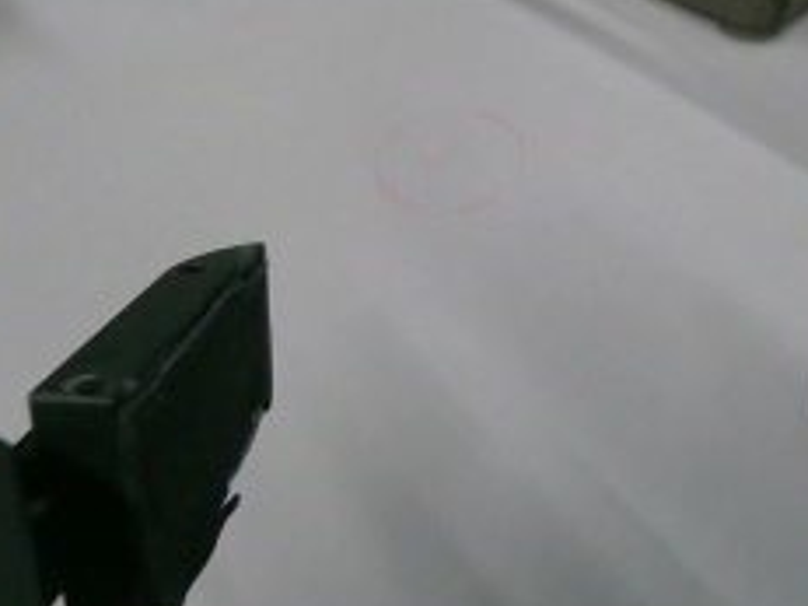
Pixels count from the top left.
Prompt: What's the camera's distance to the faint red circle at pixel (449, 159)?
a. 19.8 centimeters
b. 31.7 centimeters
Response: a.

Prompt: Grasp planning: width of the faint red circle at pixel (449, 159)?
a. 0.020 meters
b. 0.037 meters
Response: b.

